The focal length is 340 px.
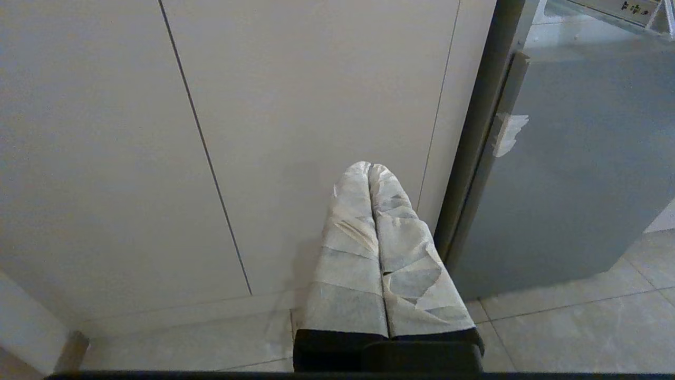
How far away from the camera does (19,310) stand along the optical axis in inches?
32.72

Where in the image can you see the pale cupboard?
(296, 106)

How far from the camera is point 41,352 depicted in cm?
87.8
